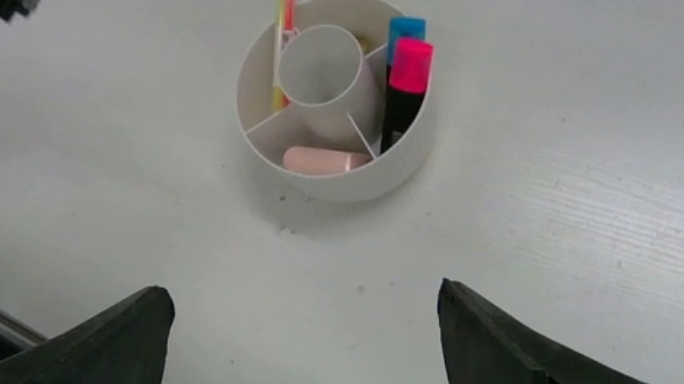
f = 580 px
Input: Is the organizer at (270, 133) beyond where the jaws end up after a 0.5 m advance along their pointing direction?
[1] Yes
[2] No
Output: [2] No
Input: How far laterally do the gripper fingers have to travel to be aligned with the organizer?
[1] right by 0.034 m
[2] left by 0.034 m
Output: [2] left by 0.034 m
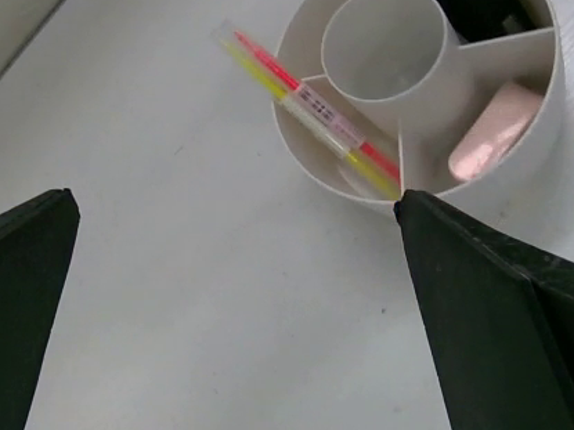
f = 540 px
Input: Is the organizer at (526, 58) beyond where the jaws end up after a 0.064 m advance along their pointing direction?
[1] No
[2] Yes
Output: [2] Yes
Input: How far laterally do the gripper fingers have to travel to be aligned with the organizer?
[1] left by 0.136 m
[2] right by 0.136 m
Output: [2] right by 0.136 m
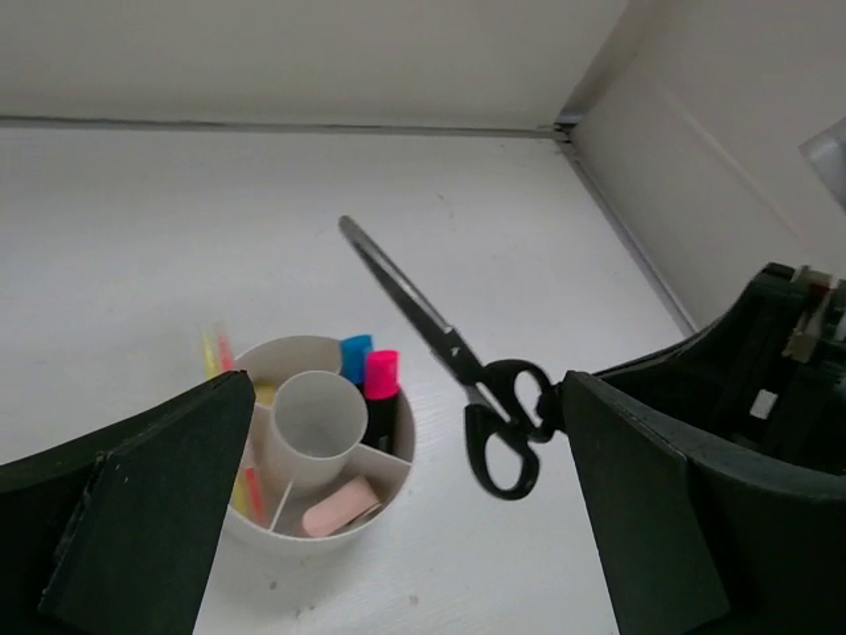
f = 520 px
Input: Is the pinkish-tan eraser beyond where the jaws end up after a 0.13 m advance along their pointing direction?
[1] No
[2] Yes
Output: [1] No
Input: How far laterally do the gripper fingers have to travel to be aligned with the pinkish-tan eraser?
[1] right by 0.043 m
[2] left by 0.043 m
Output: [2] left by 0.043 m
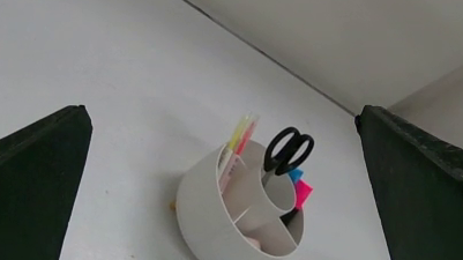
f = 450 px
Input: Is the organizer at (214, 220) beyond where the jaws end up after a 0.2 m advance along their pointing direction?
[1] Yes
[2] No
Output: [2] No
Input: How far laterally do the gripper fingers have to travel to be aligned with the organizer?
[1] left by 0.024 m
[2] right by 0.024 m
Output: [1] left by 0.024 m
